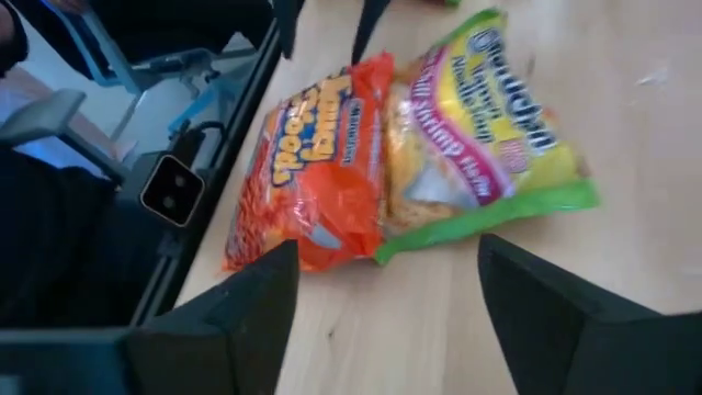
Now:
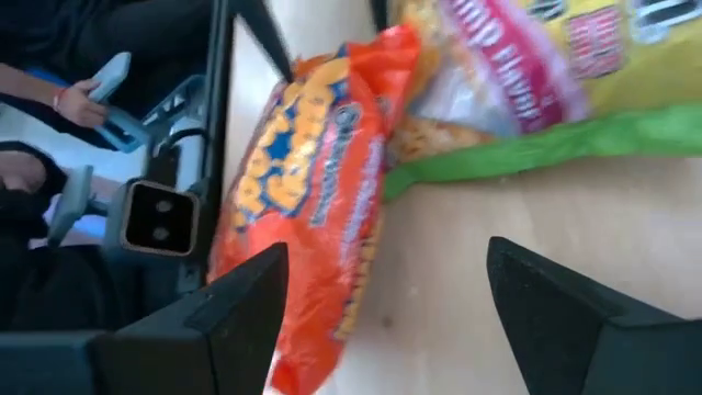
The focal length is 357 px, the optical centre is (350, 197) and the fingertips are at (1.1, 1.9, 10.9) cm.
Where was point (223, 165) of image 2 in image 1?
[233, 163]
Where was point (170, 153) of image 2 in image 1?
[195, 138]
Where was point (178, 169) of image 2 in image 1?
[197, 153]
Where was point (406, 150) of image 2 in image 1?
[401, 224]
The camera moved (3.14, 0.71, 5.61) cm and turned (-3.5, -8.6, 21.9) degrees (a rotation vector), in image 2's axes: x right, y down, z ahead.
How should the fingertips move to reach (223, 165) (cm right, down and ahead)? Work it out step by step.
Same point in image 1: (233, 163)
Lens distortion: small
Corrected for the turn = (233, 163) rotated by (3.5, 8.6, -21.9) degrees = (280, 178)
Shift in x = 280 − 223 = 57 px
Pixels from centre = 280 − 350 = -70 px
Depth = (focal length × move right − pixels from centre × move ahead) ÷ shift = (357 × 3.14 − (-70) × 5.61) ÷ 57 = (1120.98 − (-392.7)) ÷ 57 = 1513.68 ÷ 57 = 26.6 cm
Right of the camera = (x − centre x) × depth ÷ focal length = (223 − 350) × 26.6 ÷ 357 = -9.5 cm
Down from the camera = (y − centre y) × depth ÷ focal length = (165 − 197) × 26.6 ÷ 357 = -2.4 cm
Offset = (right, down, depth) − fingertips = (-9.5, -2.4, 26.6) − (1.1, 1.9, 10.9) = (-10.6, -4.3, 15.7) cm
Would the fingertips close on that exact spot? no
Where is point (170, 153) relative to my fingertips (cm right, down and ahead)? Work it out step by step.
Same point in image 1: (195, 138)
Lens distortion: small
Corrected for the turn = (195, 138) rotated by (3.5, 8.6, -21.9) degrees = (239, 169)
Shift in x = 239 − 170 = 69 px
Pixels from centre = 239 − 350 = -111 px
Depth = (focal length × move right − pixels from centre × move ahead) ÷ shift = (357 × 3.14 − (-111) × 5.61) ÷ 69 = (1120.98 − (-622.71)) ÷ 69 = 1743.69 ÷ 69 = 25.3 cm
Right of the camera = (x − centre x) × depth ÷ focal length = (170 − 350) × 25.3 ÷ 357 = -12.8 cm
Down from the camera = (y − centre y) × depth ÷ focal length = (153 − 197) × 25.3 ÷ 357 = -3.1 cm
Offset = (right, down, depth) − fingertips = (-12.8, -3.1, 25.3) − (1.1, 1.9, 10.9) = (-13.9, -5.0, 14.4) cm
Would the fingertips close on that exact spot? no
